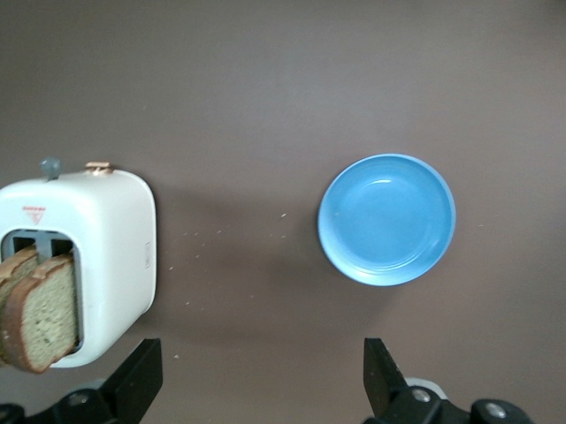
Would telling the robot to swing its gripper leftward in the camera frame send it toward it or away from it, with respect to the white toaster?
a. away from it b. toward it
b. toward it
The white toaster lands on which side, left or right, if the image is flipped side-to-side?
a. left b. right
b. right
